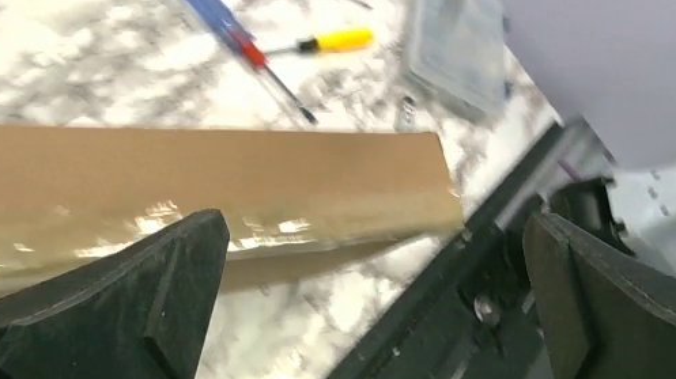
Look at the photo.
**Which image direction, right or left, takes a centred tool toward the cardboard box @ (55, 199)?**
left

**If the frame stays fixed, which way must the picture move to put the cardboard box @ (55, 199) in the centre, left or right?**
right

